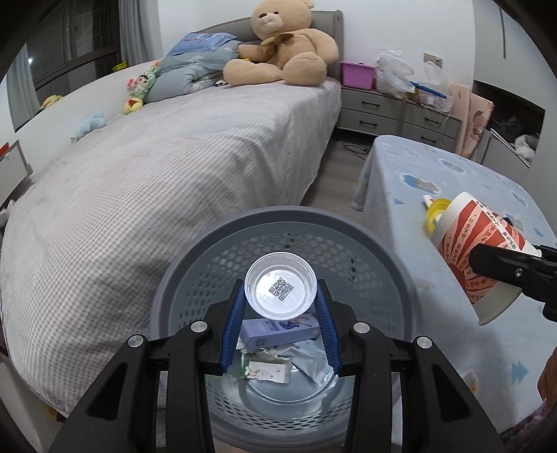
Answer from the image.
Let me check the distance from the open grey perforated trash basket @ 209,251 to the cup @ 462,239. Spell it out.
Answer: twenty-six centimetres
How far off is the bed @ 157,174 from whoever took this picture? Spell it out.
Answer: twenty-six centimetres
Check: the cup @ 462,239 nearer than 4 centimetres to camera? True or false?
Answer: false
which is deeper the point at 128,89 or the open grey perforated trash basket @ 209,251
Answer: the point at 128,89
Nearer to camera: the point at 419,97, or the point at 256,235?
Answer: the point at 256,235
